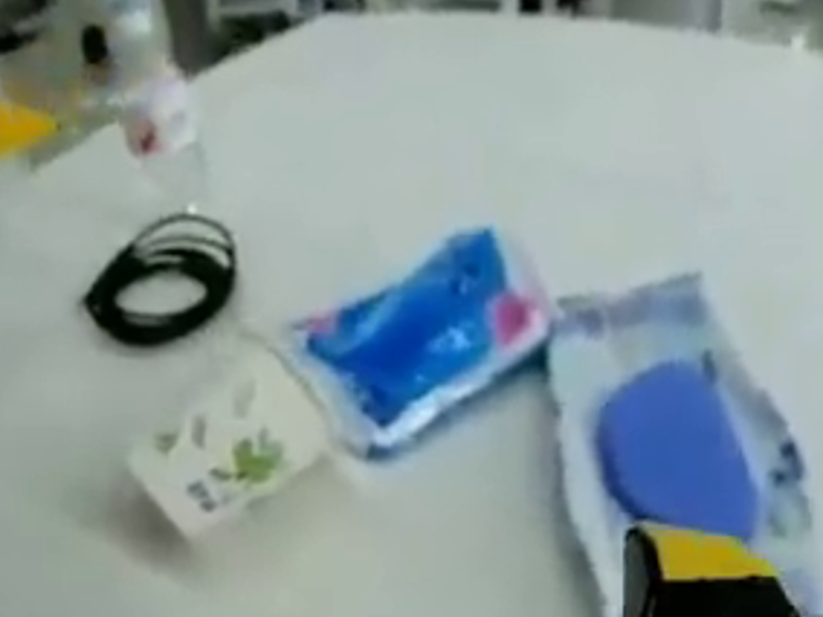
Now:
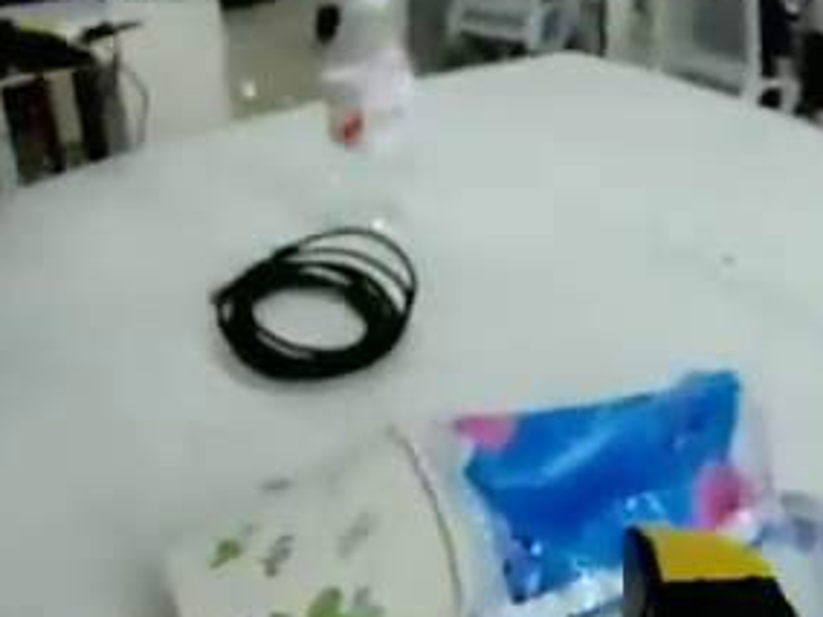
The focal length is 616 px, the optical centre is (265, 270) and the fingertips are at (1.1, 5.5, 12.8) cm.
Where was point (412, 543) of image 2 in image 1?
[289, 404]
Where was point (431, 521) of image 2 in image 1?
[298, 388]
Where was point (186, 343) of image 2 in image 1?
[71, 342]
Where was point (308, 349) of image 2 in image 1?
[166, 315]
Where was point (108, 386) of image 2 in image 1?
[24, 392]
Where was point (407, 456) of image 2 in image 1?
[266, 349]
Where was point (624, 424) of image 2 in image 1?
[410, 283]
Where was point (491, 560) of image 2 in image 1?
[350, 405]
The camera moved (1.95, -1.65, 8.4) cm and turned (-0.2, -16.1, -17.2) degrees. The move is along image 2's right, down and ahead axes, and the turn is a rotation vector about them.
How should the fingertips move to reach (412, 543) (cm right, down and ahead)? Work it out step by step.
In image 1: (289, 404)
Lens distortion: too large to triangulate
Depth by eye ~ 15.4 cm
Right of the camera ~ 4.1 cm
Down from the camera ~ 7.5 cm
From the fingertips = (right, down, depth) - fingertips = (4.1, 7.5, 15.4) - (1.1, 5.5, 12.8) = (3.0, 2.0, 2.6) cm
Between the fingers? no
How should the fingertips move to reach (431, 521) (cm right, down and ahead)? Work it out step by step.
In image 1: (298, 388)
Lens distortion: too large to triangulate
Depth by eye ~ 15.6 cm
Right of the camera ~ 4.6 cm
Down from the camera ~ 7.0 cm
From the fingertips = (right, down, depth) - fingertips = (4.6, 7.0, 15.6) - (1.1, 5.5, 12.8) = (3.5, 1.5, 2.8) cm
Between the fingers? no
